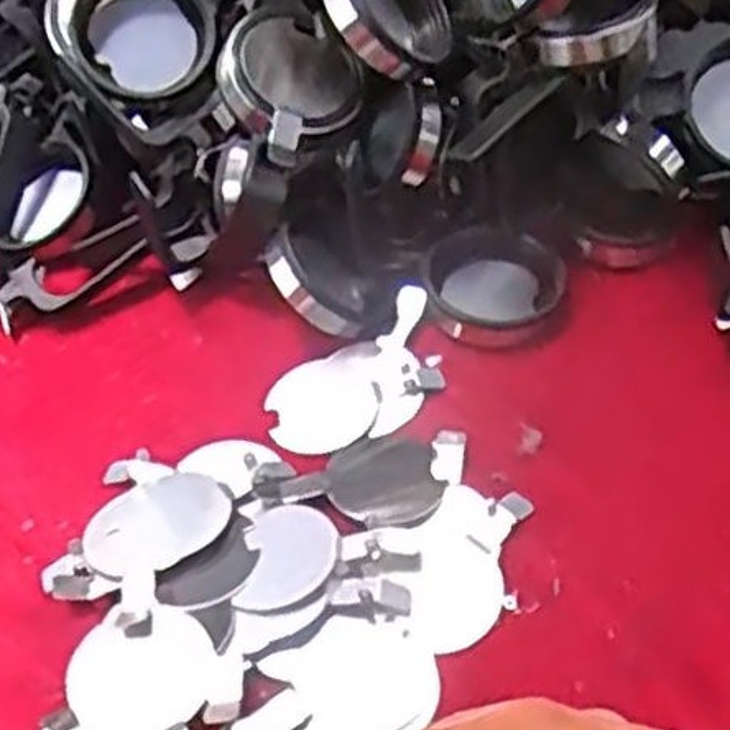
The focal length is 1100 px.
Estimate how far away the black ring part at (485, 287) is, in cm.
56.6
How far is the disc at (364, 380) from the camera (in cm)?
54.1
